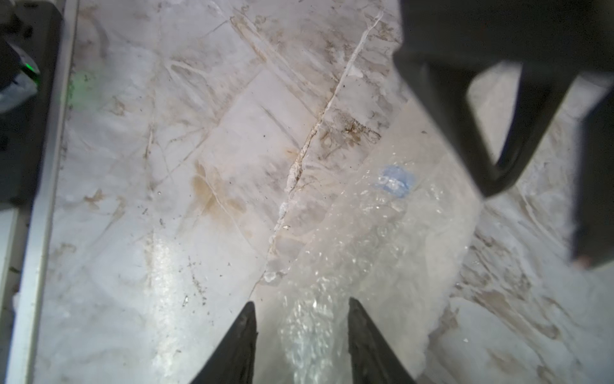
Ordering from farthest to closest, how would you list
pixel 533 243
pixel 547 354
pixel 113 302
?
pixel 533 243, pixel 547 354, pixel 113 302

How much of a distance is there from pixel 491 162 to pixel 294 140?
0.483 feet

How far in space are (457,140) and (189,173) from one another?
0.585 ft

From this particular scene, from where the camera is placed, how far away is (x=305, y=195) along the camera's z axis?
18.4 cm

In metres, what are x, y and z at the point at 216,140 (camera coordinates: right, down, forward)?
(-0.076, -0.042, 0.191)

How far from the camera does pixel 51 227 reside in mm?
147

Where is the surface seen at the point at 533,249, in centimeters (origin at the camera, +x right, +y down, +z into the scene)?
(21.4, 5.1, 19.8)

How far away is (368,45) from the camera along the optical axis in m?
0.274

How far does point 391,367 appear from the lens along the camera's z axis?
0.061m

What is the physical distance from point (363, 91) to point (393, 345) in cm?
22.4

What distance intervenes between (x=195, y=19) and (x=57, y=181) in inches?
8.05

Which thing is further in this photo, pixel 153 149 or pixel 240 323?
pixel 153 149

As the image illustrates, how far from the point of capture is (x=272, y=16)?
0.267m

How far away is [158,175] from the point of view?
0.171 metres

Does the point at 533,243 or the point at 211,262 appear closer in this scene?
the point at 211,262

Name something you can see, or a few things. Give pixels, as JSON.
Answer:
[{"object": "long glistening tube", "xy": [359, 252]}]

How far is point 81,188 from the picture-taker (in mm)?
159

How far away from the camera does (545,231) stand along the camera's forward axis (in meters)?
0.208
